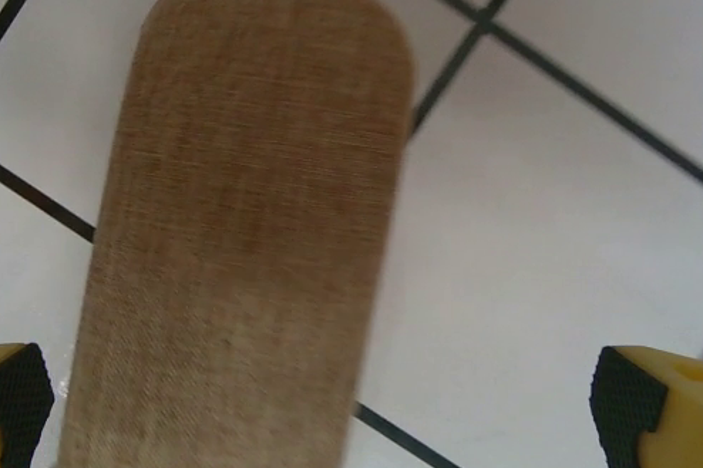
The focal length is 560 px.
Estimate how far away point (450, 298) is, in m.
0.144
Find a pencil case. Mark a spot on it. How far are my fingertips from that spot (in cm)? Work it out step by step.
Where the fingertips would meet: at (320, 373), depth ≈ 9.4 cm
Pencil case: at (258, 224), depth ≈ 11.4 cm
Ahead = object depth − fingertip depth = 11.4 − 9.4 = 2.0 cm
Right of the fingertips ≈ -1.2 cm
Down from the fingertips ≈ -2.3 cm
Distance = √(ahead² + right² + down²) = √(2.0² + (-1.2)² + (-2.3)²) = 3.3 cm
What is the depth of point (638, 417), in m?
0.083
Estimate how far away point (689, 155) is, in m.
0.142
